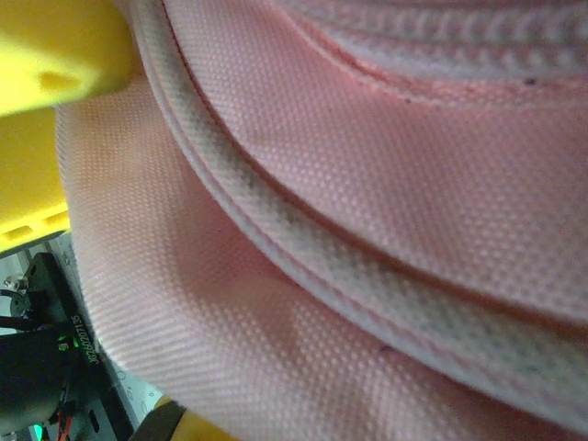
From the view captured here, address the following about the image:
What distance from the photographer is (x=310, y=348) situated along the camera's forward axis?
55 millimetres

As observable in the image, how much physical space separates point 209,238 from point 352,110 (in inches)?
1.34

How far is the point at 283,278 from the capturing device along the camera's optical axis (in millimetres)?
63

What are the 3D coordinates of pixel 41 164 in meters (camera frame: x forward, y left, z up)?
(0.102, 0.073, 0.016)

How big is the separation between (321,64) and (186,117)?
0.088ft

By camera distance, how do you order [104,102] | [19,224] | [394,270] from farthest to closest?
[19,224] → [104,102] → [394,270]

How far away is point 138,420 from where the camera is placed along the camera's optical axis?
224mm

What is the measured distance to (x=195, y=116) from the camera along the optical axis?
0.07 m

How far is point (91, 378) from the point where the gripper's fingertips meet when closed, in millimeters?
225

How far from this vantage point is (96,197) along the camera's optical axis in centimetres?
7.3

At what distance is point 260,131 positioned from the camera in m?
0.06

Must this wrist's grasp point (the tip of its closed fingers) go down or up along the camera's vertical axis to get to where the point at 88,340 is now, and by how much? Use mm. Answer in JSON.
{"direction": "down", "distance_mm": 53}

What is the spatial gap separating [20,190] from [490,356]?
0.383 feet

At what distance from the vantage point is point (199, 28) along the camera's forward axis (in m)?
0.07

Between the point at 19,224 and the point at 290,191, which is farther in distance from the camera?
the point at 19,224

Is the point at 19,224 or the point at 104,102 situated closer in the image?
the point at 104,102

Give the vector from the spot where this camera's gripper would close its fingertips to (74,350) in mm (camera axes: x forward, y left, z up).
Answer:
(161, 160, -58)

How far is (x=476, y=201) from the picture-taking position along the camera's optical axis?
5.5 centimetres

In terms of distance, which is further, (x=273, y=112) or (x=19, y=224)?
(x=19, y=224)

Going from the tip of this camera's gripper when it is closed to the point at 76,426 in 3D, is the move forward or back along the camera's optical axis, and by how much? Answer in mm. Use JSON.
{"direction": "forward", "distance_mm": 161}

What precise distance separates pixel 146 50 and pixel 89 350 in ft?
0.84

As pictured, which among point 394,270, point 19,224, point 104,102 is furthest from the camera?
point 19,224

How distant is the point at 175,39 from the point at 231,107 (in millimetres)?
19

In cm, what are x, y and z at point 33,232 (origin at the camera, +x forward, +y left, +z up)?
(10.4, 7.8, -0.4)

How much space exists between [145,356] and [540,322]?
0.215ft

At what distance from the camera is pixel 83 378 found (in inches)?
9.87

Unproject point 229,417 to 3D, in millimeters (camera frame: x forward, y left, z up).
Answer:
(57, 11, -31)
